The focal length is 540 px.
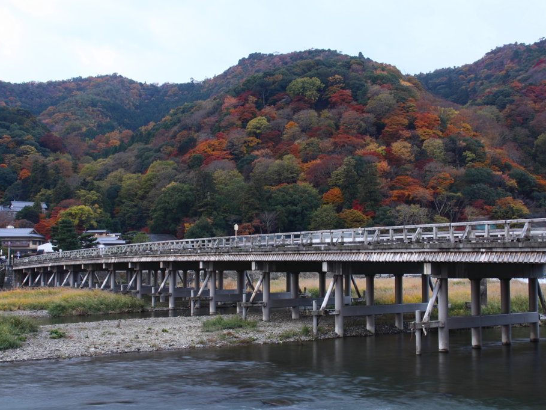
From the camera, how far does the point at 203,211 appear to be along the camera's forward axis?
80075 mm

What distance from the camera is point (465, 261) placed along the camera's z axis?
18.6 metres

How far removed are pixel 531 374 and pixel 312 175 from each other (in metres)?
62.1

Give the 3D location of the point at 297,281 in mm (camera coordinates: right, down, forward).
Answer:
(1473, 4538, 32509)

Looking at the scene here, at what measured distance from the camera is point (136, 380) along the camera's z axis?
18023 mm

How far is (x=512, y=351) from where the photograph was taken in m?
22.1

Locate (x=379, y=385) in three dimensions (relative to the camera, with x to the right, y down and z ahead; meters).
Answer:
(3.40, 5.77, 17.36)

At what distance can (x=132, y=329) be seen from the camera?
2773 cm

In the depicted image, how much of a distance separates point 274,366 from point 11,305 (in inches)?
1125

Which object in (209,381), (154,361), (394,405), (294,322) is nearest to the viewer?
(394,405)

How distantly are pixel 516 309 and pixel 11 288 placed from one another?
2228 inches

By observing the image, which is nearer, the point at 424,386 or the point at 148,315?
the point at 424,386

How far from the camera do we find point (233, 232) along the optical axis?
78555mm

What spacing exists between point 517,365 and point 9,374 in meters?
17.9

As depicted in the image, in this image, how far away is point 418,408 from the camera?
14867 mm

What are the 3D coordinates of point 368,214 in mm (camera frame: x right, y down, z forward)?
(12207, 1194, 69413)

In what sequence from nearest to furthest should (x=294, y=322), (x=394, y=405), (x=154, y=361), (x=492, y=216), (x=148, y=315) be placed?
(x=394, y=405), (x=154, y=361), (x=294, y=322), (x=148, y=315), (x=492, y=216)

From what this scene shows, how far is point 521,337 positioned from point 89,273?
138 ft

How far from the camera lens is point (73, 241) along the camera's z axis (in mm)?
74759

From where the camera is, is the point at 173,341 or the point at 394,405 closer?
the point at 394,405

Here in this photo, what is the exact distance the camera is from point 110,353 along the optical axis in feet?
74.2

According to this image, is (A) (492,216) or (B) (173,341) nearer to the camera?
(B) (173,341)

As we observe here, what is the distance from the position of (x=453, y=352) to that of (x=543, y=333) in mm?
7273
